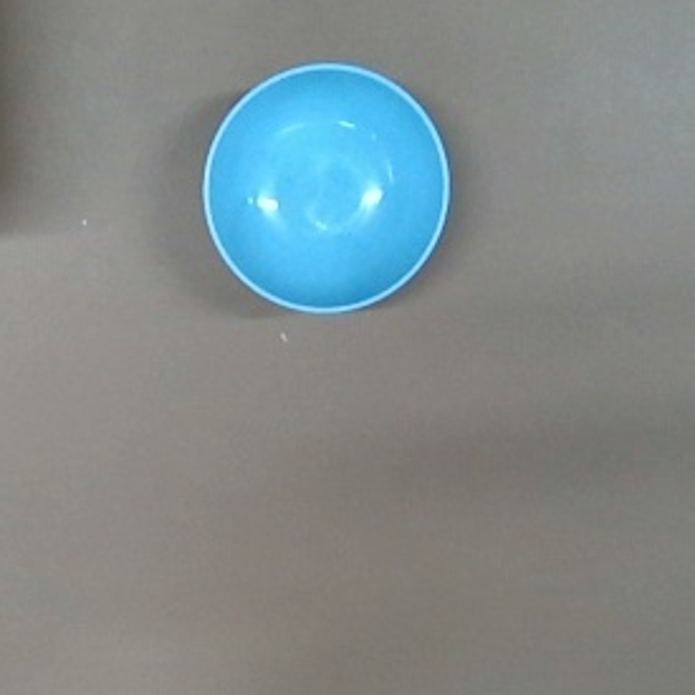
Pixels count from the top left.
Q1. I'm wondering whether the blue bowl is less wide than 27 centimeters. (Y/N)
A1. Y.

Q2. How much distance separates the camera from the blue bowl?
A2. 56.6 centimeters.

